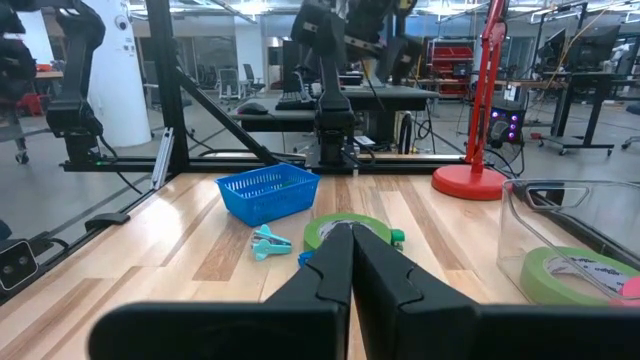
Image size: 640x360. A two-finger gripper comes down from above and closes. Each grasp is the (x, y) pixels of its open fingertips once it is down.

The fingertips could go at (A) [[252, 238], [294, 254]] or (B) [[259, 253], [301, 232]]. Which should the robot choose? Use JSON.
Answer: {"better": "A", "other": "finger_hits_object"}

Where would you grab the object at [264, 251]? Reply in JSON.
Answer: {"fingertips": [[248, 258], [295, 246]]}

